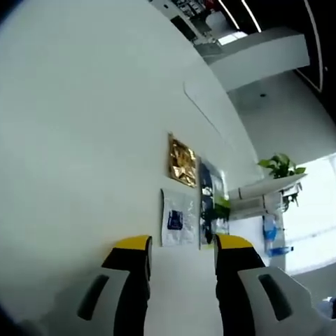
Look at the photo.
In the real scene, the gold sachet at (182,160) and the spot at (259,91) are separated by 139 in, point to point.
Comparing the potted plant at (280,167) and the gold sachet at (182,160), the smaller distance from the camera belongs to the gold sachet.
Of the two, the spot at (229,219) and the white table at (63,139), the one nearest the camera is the white table at (63,139).
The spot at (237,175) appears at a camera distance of 17 in.
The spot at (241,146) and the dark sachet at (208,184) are 20 in apart.
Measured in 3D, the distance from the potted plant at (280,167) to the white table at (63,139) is 42 in.
